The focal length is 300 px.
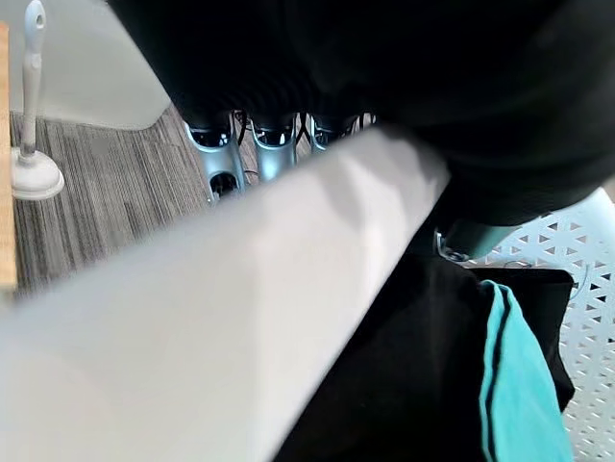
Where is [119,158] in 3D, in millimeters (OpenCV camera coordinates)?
(-564, -263, 869)

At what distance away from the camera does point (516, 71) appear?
4.2 centimetres

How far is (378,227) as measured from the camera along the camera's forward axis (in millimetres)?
62

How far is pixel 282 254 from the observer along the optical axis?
51 millimetres

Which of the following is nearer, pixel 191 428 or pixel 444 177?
pixel 191 428

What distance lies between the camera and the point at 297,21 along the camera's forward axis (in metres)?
0.045

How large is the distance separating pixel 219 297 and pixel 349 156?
0.038 metres

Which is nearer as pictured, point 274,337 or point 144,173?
point 274,337

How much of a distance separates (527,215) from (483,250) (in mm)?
23

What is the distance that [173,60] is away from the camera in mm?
57

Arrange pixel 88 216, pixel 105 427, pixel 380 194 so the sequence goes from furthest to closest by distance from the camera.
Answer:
1. pixel 88 216
2. pixel 380 194
3. pixel 105 427

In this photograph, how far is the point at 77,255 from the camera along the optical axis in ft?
2.218

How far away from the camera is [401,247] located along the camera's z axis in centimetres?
6.6

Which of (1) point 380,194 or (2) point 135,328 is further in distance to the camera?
(1) point 380,194

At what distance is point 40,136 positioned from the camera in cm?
75.2

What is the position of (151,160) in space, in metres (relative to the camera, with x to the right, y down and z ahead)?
(-0.510, -0.279, 0.940)

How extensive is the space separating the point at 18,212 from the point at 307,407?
857 mm

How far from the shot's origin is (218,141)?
0.100 m

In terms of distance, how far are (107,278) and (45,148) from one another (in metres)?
0.985

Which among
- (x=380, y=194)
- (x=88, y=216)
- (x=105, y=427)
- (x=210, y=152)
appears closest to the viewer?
(x=105, y=427)

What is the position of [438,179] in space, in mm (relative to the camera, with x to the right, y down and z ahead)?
(29, -16, 70)

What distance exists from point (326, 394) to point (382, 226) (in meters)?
0.052

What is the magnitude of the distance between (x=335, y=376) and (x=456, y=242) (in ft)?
0.182
